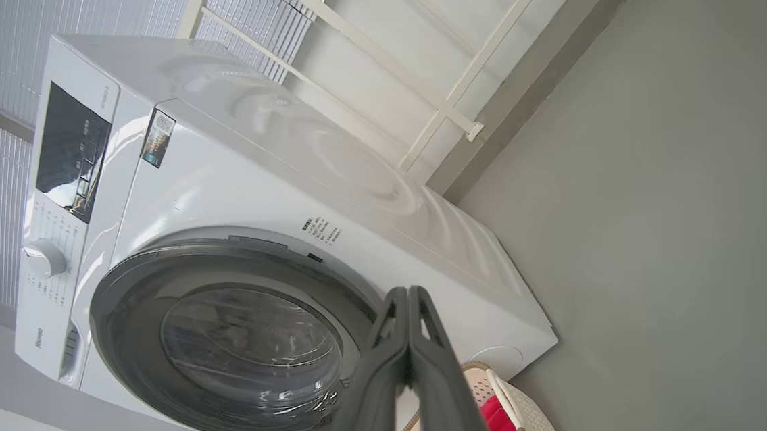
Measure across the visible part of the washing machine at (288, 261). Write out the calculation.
Actual size ≈ 81.7 cm
Opposite edges: (29, 183), (554, 342)
Size in pixels = √((554 − 29)² + (342 − 183)²) = 549 px
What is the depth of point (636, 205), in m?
0.579
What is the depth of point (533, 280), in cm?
70.1
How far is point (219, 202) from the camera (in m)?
0.413
